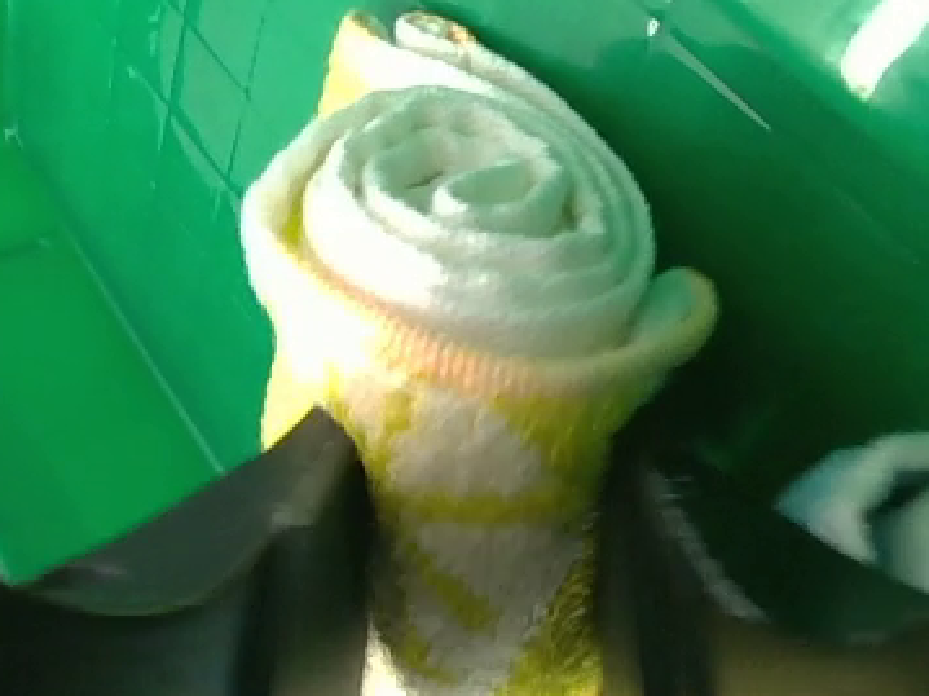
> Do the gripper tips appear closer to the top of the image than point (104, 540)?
Yes.
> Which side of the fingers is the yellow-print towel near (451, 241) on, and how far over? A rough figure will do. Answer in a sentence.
The off-center distance of the yellow-print towel from the gripper centerline is 2 mm left.
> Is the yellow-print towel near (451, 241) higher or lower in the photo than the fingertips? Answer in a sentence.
The yellow-print towel near (451, 241) is higher in the photo.
